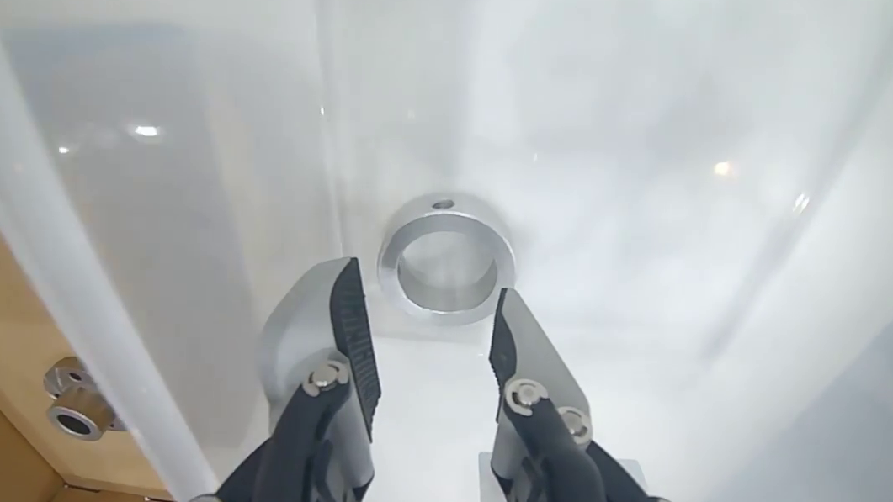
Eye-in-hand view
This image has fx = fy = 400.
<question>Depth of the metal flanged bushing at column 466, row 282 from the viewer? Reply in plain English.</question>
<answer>Roughly 165 millimetres.</answer>
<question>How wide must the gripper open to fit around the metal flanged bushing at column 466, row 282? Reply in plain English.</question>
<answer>49 millimetres or so.</answer>
